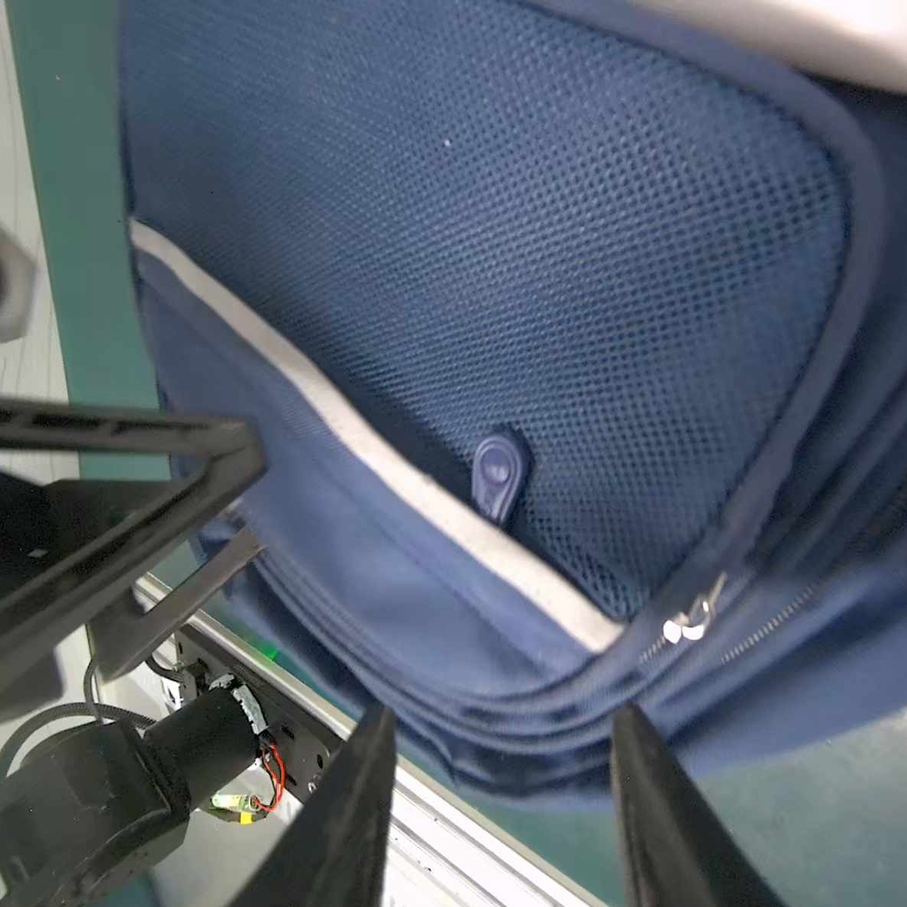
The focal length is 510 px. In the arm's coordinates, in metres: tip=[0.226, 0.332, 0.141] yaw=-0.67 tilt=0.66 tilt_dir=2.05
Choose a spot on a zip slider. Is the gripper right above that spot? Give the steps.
Zip slider: at (688, 624)
Spot straight below the gripper: (557, 661)
Error right in the image ≈ 0.025 m
Error up in the image ≈ 0.012 m
Image right, in the arm's axes = (cos(yaw), sin(yaw)) = (cos(-0.67), sin(-0.67)) = (0.784, -0.621)
Image up, in the arm's axes = (-sin(yaw), cos(yaw)) = (0.621, 0.784)
Move = error right × image right + error up × image up = 0.025 × (0.784, -0.621) + 0.012 × (0.621, 0.784) = (0.027, -0.006) m
New position = tip + move = (0.226, 0.332) + (0.027, -0.006) = (0.253, 0.326) m
Distance to move = √(0.027² + (-0.006)²) = 0.028 m
Lined up (within 0.02 m)? 0.028 ≥ 0.02, so no
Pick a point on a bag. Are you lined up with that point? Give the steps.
Bag: at (795, 335)
Spot straight below the gripper: (557, 661)
Error right in the image ≈ 0.040 m
Error up in the image ≈ 0.067 m
Image right, in the arm's axes = (cos(yaw), sin(yaw)) = (cos(-0.67), sin(-0.67)) = (0.784, -0.621)
Image up, in the arm's axes = (-sin(yaw), cos(yaw)) = (0.621, 0.784)
Move = error right × image right + error up × image up = 0.040 × (0.784, -0.621) + 0.067 × (0.621, 0.784) = (0.073, 0.028) m
New position = tip + move = (0.226, 0.332) + (0.073, 0.028) = (0.299, 0.360) m
Distance to move = √(0.073² + 0.028²) = 0.078 m
Lined up (within 0.02 m)? 0.078 ≥ 0.02, so no
